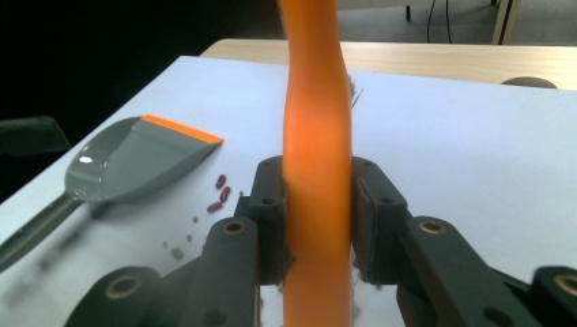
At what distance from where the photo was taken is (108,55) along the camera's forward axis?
1.016 m

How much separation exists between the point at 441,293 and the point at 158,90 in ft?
1.792

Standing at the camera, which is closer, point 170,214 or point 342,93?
point 342,93

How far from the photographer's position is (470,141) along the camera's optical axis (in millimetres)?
257

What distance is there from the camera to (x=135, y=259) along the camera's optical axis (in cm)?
28.1

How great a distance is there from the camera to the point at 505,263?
189mm

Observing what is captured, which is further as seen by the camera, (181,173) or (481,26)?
(481,26)

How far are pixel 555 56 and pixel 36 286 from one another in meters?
0.593

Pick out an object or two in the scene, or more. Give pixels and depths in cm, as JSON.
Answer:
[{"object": "brush handle", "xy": [316, 136], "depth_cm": 8.7}, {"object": "dustpan", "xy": [128, 164], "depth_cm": 38.4}]

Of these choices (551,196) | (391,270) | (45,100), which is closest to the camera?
(391,270)

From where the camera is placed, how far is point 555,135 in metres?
0.237

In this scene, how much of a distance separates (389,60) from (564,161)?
23.6 centimetres

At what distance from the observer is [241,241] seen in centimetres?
6.5

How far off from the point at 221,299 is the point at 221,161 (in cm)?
29.7

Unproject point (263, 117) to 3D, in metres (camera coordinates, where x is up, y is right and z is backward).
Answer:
(0.056, -0.031, -0.368)

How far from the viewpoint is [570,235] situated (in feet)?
0.620

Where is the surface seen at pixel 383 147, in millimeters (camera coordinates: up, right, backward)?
(14, 90, -281)

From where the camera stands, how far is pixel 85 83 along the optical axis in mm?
968
